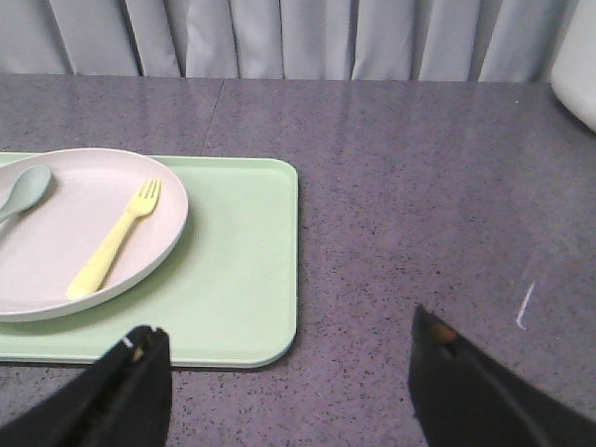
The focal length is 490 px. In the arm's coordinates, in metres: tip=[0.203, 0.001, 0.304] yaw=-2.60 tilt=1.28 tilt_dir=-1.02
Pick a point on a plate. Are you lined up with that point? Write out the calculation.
Plate: at (37, 251)
Going straight down, the gripper lands: below the picture
Error right in the picture ≈ -0.218 m
Error up in the picture ≈ 0.250 m
Picture right, in the arm's axes = (cos(yaw), sin(yaw)) = (cos(-2.60), sin(-2.60)) = (-0.857, -0.516)
Picture up, in the arm's axes = (-sin(yaw), cos(yaw)) = (0.516, -0.857)
Move = error right × picture right + error up × picture up = -0.218 × (-0.857, -0.516) + 0.250 × (0.516, -0.857) = (0.316, -0.102) m
Target = tip + move = (0.203, 0.001) + (0.316, -0.102) = (0.519, -0.101) m
Length of the move = √(0.316² + (-0.102)²) = 0.332 m
Lined up (within 0.02 m)? 0.332 ≥ 0.02, so no
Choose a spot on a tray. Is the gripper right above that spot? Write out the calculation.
Tray: at (222, 294)
Going straight down, the gripper lands: below the picture
Error right in the picture ≈ -0.055 m
Error up in the picture ≈ 0.201 m
Picture right, in the arm's axes = (cos(yaw), sin(yaw)) = (cos(-2.60), sin(-2.60)) = (-0.857, -0.516)
Picture up, in the arm's axes = (-sin(yaw), cos(yaw)) = (0.516, -0.857)
Move = error right × picture right + error up × picture up = -0.055 × (-0.857, -0.516) + 0.201 × (0.516, -0.857) = (0.151, -0.144) m
Target = tip + move = (0.203, 0.001) + (0.151, -0.144) = (0.354, -0.143) m
Length of the move = √(0.151² + (-0.144)²) = 0.209 m
Lined up (within 0.02 m)? 0.209 ≥ 0.02, so no
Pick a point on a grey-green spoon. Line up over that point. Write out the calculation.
Grey-green spoon: at (28, 190)
Going straight down, the gripper lands: below the picture
Error right in the picture ≈ -0.251 m
Error up in the picture ≈ 0.325 m
Picture right, in the arm's axes = (cos(yaw), sin(yaw)) = (cos(-2.60), sin(-2.60)) = (-0.857, -0.516)
Picture up, in the arm's axes = (-sin(yaw), cos(yaw)) = (0.516, -0.857)
Move = error right × picture right + error up × picture up = -0.251 × (-0.857, -0.516) + 0.325 × (0.516, -0.857) = (0.383, -0.149) m
Target = tip + move = (0.203, 0.001) + (0.383, -0.149) = (0.586, -0.148) m
Length of the move = √(0.383² + (-0.149)²) = 0.411 m
Lined up before the move (within 0.02 m)? 0.411 ≥ 0.02, so no
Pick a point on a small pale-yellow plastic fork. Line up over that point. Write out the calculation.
Small pale-yellow plastic fork: at (92, 274)
Going straight down, the gripper lands: below the picture
Error right in the picture ≈ -0.160 m
Error up in the picture ≈ 0.217 m
Picture right, in the arm's axes = (cos(yaw), sin(yaw)) = (cos(-2.60), sin(-2.60)) = (-0.857, -0.516)
Picture up, in the arm's axes = (-sin(yaw), cos(yaw)) = (0.516, -0.857)
Move = error right × picture right + error up × picture up = -0.160 × (-0.857, -0.516) + 0.217 × (0.516, -0.857) = (0.249, -0.103) m
Target = tip + move = (0.203, 0.001) + (0.249, -0.103) = (0.452, -0.102) m
Length of the move = √(0.249² + (-0.103)²) = 0.269 m
Lined up before the move (within 0.02 m)? 0.269 ≥ 0.02, so no
